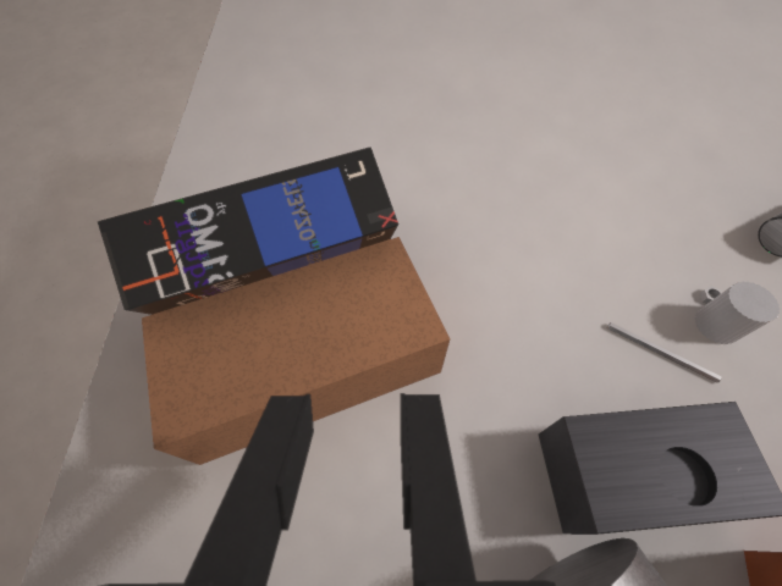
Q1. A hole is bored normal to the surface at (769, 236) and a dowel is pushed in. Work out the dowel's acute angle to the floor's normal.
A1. approx. 90 deg

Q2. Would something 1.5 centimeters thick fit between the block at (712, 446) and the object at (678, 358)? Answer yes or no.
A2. yes

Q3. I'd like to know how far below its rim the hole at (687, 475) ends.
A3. approx. 0.6 centimeters

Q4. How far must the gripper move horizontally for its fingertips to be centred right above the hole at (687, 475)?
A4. approx. 12.5 centimeters

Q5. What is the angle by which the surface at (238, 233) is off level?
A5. approx. 25 deg

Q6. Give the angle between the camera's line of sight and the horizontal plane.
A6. approx. 60 deg

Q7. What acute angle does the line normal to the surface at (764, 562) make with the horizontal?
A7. approx. 0 deg

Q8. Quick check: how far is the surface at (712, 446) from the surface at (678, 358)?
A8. approx. 6.4 centimeters

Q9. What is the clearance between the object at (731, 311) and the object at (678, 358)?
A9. approx. 2.0 centimeters

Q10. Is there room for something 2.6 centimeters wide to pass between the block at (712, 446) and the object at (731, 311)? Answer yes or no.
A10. yes

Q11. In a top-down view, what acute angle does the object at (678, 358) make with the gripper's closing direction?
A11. approx. 33 deg

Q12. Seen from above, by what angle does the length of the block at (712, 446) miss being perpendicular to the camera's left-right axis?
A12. approx. 86 deg

